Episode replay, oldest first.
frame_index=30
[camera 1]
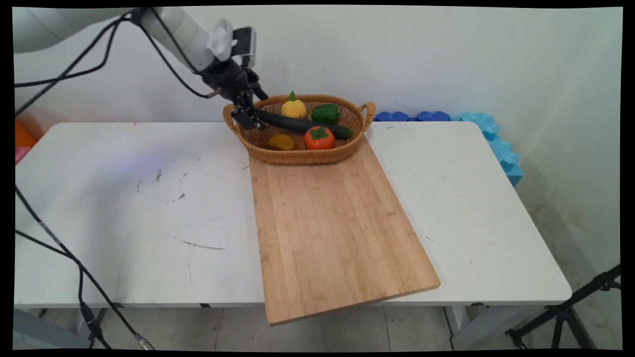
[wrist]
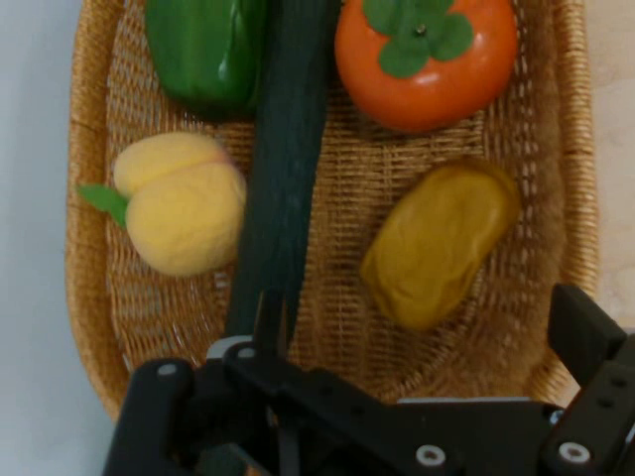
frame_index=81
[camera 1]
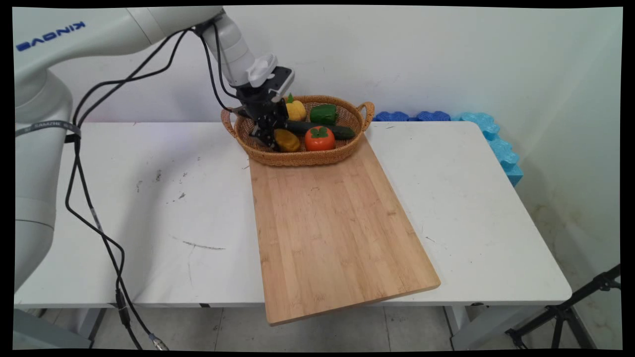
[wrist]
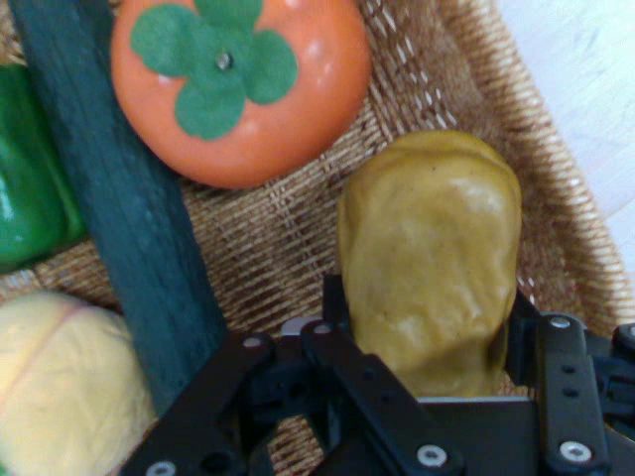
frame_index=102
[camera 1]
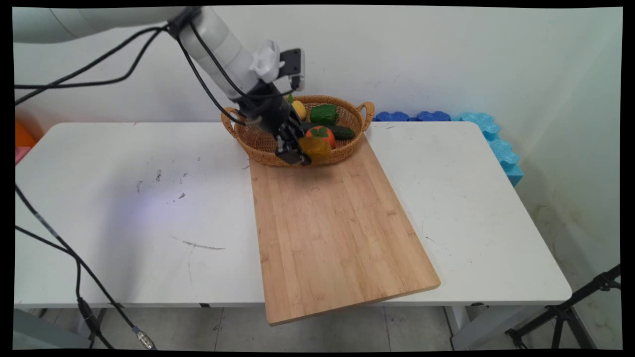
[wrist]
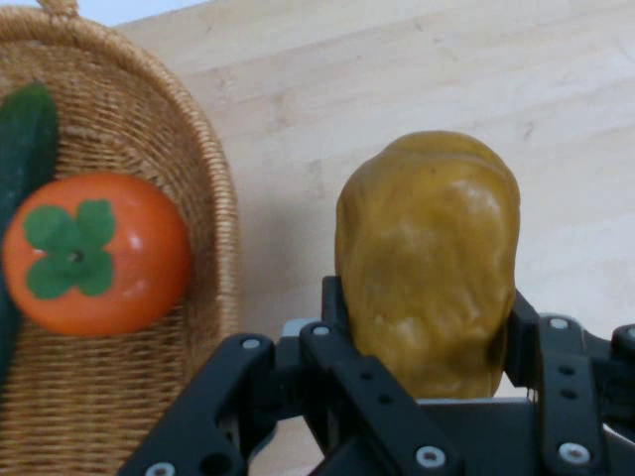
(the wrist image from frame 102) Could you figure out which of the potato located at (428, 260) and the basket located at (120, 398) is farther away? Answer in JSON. {"answer": "basket"}
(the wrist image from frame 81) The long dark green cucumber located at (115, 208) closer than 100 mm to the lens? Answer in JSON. {"answer": false}
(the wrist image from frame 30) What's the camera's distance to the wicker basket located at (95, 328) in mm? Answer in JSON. {"answer_mm": 328}
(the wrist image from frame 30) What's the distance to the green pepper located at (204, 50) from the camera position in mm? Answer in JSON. {"answer_mm": 328}
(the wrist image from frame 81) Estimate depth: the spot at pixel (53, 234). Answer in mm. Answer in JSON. {"answer_mm": 233}
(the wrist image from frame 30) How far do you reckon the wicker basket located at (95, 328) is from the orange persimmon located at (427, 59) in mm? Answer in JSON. {"answer_mm": 222}
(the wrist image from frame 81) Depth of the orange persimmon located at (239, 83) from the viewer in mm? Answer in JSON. {"answer_mm": 188}
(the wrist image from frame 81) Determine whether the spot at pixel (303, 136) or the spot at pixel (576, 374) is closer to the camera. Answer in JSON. {"answer": "spot at pixel (576, 374)"}
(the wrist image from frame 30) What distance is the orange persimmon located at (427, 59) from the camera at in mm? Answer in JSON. {"answer_mm": 279}
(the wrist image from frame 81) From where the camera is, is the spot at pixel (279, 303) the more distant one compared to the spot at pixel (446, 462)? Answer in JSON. {"answer": true}
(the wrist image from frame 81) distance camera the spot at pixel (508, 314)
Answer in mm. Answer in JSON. {"answer_mm": 166}
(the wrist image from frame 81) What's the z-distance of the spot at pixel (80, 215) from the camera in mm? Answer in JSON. {"answer_mm": 240}
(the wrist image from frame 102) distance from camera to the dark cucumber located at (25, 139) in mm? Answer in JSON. {"answer_mm": 338}
